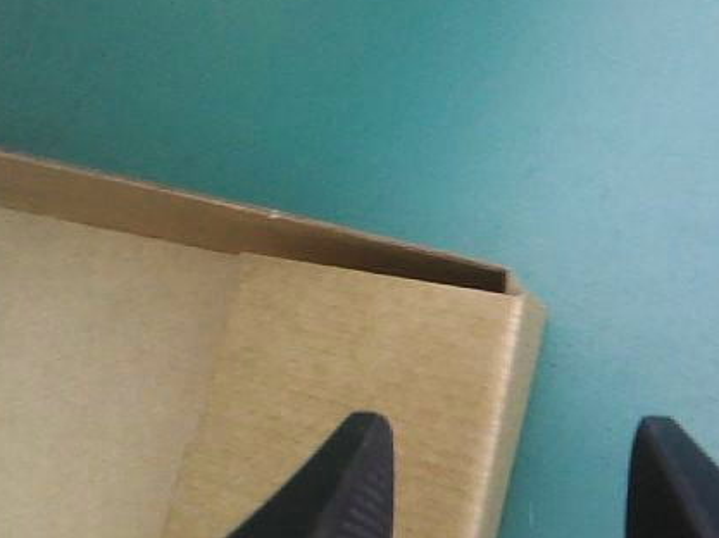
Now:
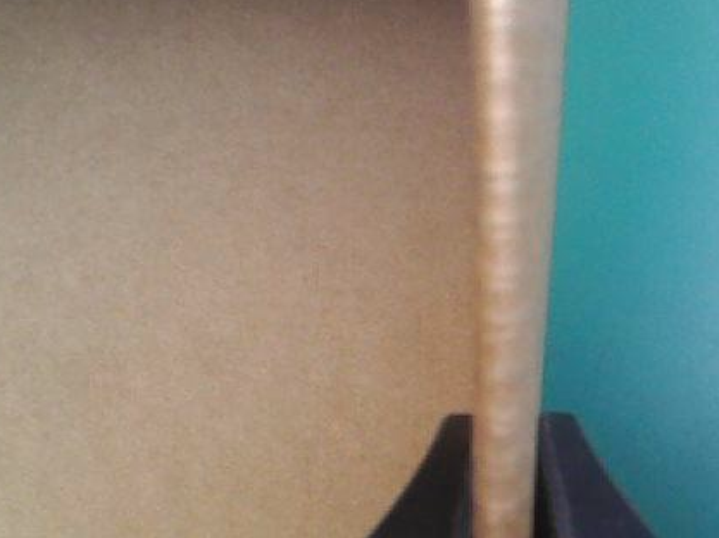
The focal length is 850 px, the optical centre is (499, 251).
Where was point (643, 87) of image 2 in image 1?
out of view
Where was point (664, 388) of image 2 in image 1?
hidden
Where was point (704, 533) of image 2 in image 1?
hidden
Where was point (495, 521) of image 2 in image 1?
moved
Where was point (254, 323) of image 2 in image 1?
out of view
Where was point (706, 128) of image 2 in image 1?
out of view
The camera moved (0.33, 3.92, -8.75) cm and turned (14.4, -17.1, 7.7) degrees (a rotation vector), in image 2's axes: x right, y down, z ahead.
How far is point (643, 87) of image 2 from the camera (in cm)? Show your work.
Match in image 1: out of view, so can't triangulate
Estimated depth: about 47.2 cm
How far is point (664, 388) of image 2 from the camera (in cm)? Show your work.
Match in image 1: hidden, so can't triangulate
Estimated depth: about 40.2 cm
